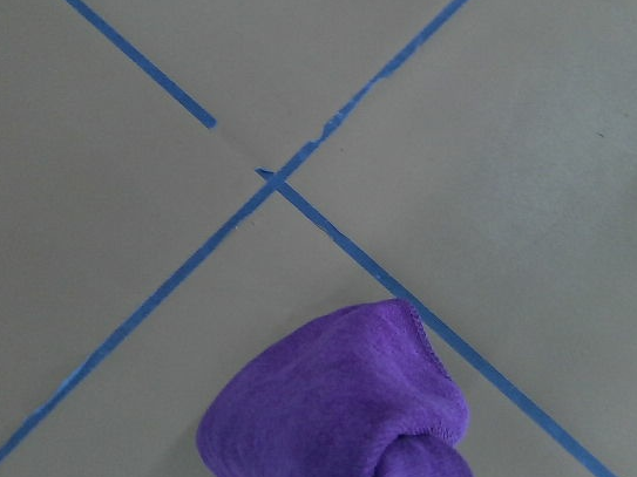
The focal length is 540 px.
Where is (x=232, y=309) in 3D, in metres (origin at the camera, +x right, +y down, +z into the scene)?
(-0.066, 0.055, 0.419)

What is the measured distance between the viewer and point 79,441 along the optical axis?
0.399m

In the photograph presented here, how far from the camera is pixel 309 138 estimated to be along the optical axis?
1.484ft

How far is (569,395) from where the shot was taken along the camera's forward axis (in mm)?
397

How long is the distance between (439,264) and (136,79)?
0.300 meters

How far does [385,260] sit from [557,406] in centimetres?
16.6

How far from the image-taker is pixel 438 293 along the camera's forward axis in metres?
0.418

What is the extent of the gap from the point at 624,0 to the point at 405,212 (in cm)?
28.4

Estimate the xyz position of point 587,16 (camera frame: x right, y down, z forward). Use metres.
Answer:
(0.238, -0.196, 0.474)

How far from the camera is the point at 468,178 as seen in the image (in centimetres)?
44.0

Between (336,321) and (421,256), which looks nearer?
(336,321)

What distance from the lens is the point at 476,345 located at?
1.338 ft

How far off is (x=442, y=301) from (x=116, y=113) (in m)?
0.312

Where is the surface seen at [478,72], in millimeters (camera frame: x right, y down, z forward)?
(137, -143, 463)

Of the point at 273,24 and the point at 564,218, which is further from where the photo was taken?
the point at 273,24

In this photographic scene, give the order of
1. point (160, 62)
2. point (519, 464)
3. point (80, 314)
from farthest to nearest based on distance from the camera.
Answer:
point (160, 62) → point (80, 314) → point (519, 464)

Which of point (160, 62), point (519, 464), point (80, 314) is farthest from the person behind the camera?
point (160, 62)

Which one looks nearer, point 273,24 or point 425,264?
point 425,264

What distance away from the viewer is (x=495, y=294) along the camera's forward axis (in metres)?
0.417

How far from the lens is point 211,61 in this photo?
1.550ft

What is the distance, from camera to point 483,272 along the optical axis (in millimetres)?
421

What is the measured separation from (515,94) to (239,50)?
9.45 inches

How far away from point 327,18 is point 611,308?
338mm
